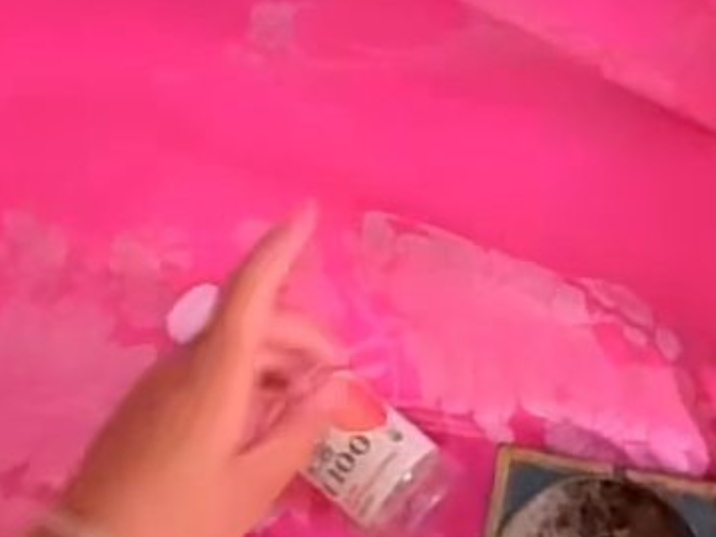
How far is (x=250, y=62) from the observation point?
2.486 ft

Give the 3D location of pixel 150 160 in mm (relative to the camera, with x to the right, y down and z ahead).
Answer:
(-129, -68, 785)

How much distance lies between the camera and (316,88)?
746 mm

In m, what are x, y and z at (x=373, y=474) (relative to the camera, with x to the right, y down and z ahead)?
(0.010, 0.116, 0.659)

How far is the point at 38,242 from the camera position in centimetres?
81.4

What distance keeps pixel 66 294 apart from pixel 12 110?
0.418ft

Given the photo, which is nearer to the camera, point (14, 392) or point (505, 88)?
point (505, 88)

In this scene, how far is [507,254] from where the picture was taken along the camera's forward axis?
0.713 metres

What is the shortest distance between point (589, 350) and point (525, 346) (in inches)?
1.53

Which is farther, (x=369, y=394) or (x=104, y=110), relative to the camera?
(x=104, y=110)

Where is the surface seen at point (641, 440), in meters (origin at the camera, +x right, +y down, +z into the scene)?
(0.169, 0.102, 0.675)

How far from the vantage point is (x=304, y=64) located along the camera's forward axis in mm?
746

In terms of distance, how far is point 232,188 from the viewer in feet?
2.525

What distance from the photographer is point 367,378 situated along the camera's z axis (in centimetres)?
72.6

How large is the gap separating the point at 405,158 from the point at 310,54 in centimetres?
8.7

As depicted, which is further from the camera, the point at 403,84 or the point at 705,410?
the point at 403,84

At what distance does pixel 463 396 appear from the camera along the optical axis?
712mm

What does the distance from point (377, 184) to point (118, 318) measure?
0.624 feet

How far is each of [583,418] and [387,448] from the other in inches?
4.72

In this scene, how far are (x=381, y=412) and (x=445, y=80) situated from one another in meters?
0.204

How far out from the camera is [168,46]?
30.32 inches
